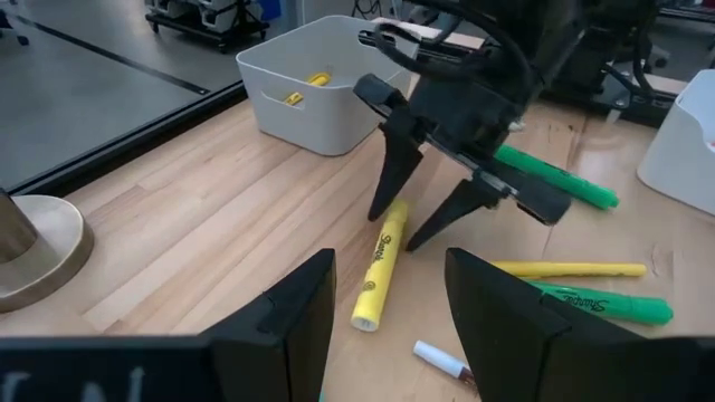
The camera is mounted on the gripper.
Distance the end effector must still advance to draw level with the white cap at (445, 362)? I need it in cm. 7.9
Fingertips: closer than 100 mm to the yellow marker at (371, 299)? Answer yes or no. No.
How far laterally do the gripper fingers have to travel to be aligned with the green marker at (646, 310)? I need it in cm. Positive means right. 18.4
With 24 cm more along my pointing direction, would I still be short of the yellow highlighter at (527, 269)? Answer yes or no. No.
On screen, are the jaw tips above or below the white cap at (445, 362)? Above.
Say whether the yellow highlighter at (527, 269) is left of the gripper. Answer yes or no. No.
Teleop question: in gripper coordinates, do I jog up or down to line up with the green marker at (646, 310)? down
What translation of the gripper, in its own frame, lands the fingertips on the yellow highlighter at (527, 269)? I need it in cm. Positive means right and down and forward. (11.6, 8.4, 14.3)
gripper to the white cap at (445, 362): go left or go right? right
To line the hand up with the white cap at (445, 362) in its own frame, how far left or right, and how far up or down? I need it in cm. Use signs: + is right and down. (4.2, 11.2)
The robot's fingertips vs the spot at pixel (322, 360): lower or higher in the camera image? Higher.
